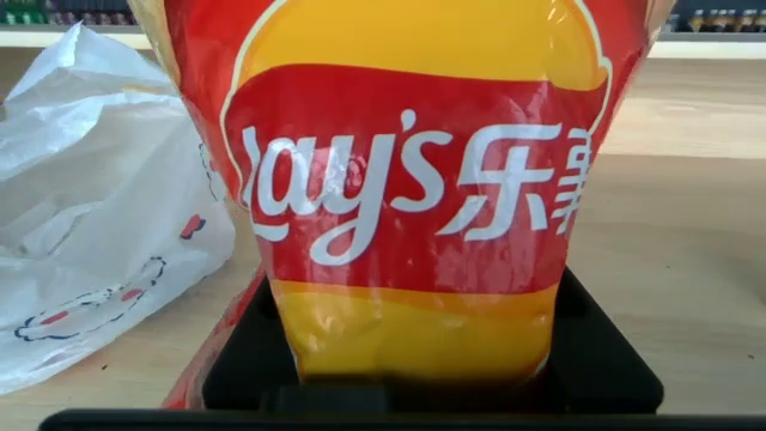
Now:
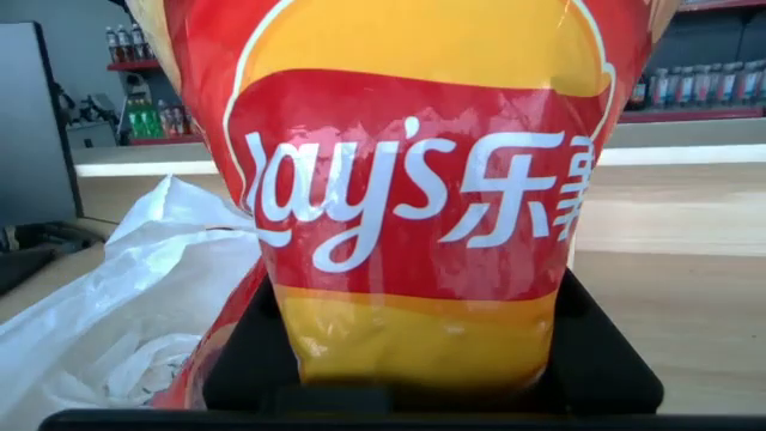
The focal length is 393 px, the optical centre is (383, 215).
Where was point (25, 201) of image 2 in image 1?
out of view
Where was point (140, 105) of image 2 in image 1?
[20, 4]
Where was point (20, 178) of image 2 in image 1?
out of view
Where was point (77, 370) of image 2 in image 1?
out of view
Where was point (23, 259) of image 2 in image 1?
out of view
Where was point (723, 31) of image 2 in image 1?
out of view
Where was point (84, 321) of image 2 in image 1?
out of view
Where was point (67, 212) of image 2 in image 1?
out of view
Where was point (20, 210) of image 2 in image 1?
out of view
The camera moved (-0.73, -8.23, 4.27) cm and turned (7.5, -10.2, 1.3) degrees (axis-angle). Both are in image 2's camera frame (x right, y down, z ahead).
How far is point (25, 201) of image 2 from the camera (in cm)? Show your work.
Match in image 1: out of view, so can't triangulate
Depth ≈ 54.0 cm
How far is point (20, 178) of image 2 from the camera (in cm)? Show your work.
Match in image 1: out of view, so can't triangulate
Depth ≈ 53.4 cm
